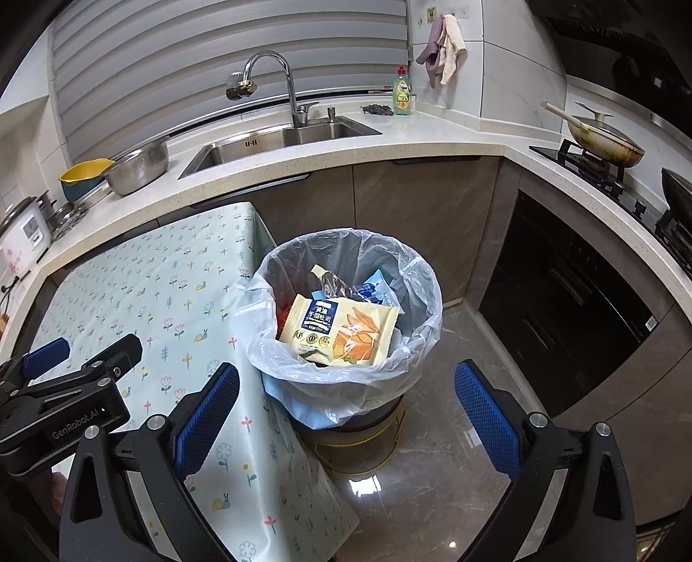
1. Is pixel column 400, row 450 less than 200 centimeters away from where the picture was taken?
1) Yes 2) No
1) Yes
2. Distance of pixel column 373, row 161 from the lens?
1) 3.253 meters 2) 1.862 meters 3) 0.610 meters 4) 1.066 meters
3) 0.610 meters
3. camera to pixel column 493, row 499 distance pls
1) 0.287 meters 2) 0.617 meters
2) 0.617 meters
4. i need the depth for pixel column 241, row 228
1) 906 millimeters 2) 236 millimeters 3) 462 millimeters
3) 462 millimeters
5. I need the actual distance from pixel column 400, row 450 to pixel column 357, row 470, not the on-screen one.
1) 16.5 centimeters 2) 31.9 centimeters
1) 16.5 centimeters
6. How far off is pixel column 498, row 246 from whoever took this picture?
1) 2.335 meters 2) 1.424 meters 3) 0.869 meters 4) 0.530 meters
3) 0.869 meters
